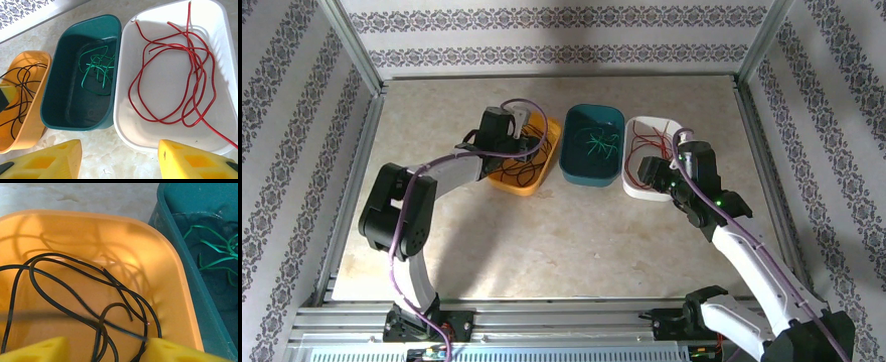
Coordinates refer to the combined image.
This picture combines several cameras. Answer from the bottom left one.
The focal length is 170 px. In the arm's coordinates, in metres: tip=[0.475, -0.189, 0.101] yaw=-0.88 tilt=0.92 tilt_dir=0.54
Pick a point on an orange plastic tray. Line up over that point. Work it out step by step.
Orange plastic tray: pixel (184, 303)
Spot straight below the gripper: (91, 354)
Gap right in the image ≈ 0.063 m
Gap up in the image ≈ 0.034 m
Image right, in the arm's axes = (cos(yaw), sin(yaw)) = (cos(-0.88), sin(-0.88)) = (0.637, -0.771)
Image up, in the arm's axes = (-sin(yaw), cos(yaw)) = (0.771, 0.637)
Move = gap right × image right + gap up × image up = 0.063 × (0.637, -0.771) + 0.034 × (0.771, 0.637) = (0.066, -0.027) m
Goal = tip + move = (0.475, -0.189) + (0.066, -0.027) = (0.541, -0.216) m
Length of the move = √(0.066² + (-0.027)²) = 0.071 m
Lined up before moving (within 0.02 m)? 0.071 ≥ 0.02, so no
